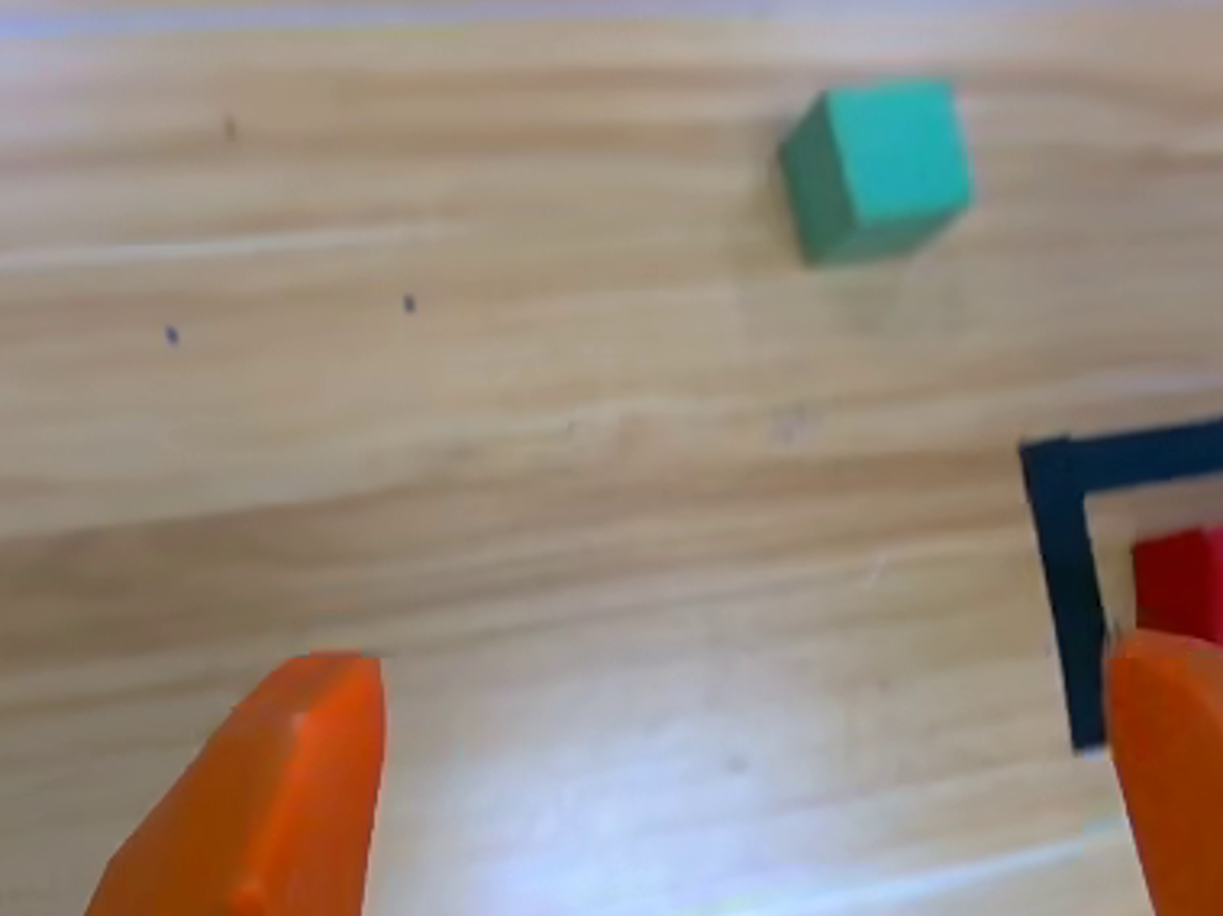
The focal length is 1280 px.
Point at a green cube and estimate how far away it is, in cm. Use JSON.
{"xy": [876, 156], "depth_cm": 36.9}
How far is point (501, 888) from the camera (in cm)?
36.4
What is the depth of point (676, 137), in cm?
39.7
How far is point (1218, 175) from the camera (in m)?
0.447
